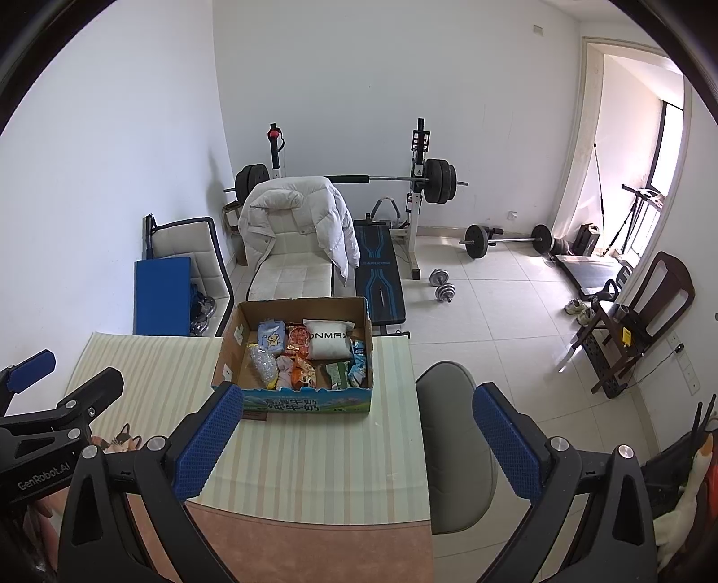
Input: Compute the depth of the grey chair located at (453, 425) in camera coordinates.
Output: approx. 49 cm
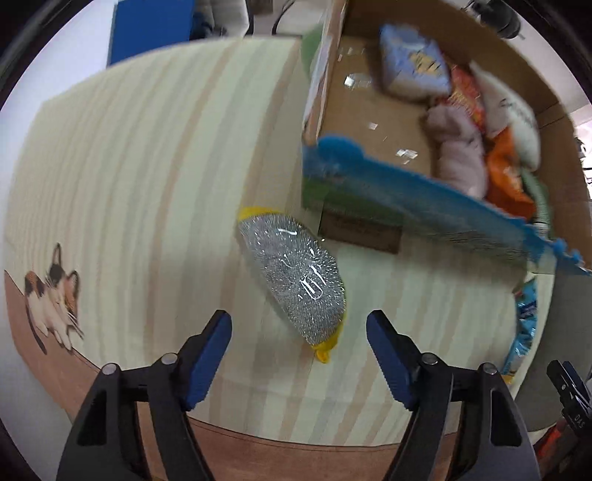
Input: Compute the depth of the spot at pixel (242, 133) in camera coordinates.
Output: approx. 20 cm
